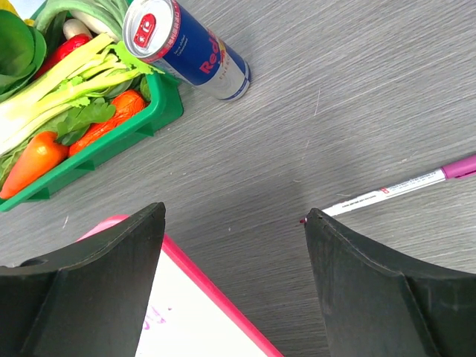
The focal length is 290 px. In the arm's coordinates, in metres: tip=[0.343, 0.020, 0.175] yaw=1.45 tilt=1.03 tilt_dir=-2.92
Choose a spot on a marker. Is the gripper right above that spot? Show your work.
Marker: at (462, 169)
Spot straight below the gripper: (313, 207)
Gap right in the picture ≈ 0.120 m
Gap up in the picture ≈ 0.033 m
Picture right, in the arm's axes = (cos(yaw), sin(yaw)) = (cos(1.45), sin(1.45)) = (0.121, 0.993)
Picture up, in the arm's axes = (-sin(yaw), cos(yaw)) = (-0.993, 0.121)
Move = gap right × picture right + gap up × picture up = 0.120 × (0.121, 0.993) + 0.033 × (-0.993, 0.121) = (-0.018, 0.123) m
Goal = tip + move = (0.343, 0.020) + (-0.018, 0.123) = (0.325, 0.143) m
Length of the move = √((-0.018)² + 0.123²) = 0.124 m
Lined up (within 0.02 m)? 0.124 ≥ 0.02, so no
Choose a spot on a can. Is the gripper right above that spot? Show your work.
Can: at (162, 35)
Spot straight below the gripper: (313, 207)
Gap right in the picture ≈ -0.074 m
Gap up in the picture ≈ 0.127 m
Picture right, in the arm's axes = (cos(yaw), sin(yaw)) = (cos(1.45), sin(1.45)) = (0.121, 0.993)
Picture up, in the arm's axes = (-sin(yaw), cos(yaw)) = (-0.993, 0.121)
Move = gap right × picture right + gap up × picture up = -0.074 × (0.121, 0.993) + 0.127 × (-0.993, 0.121) = (-0.135, -0.058) m
Goal = tip + move = (0.343, 0.020) + (-0.135, -0.058) = (0.208, -0.038) m
Length of the move = √((-0.135)² + (-0.058)²) = 0.147 m
Lined up (within 0.02 m)? 0.147 ≥ 0.02, so no
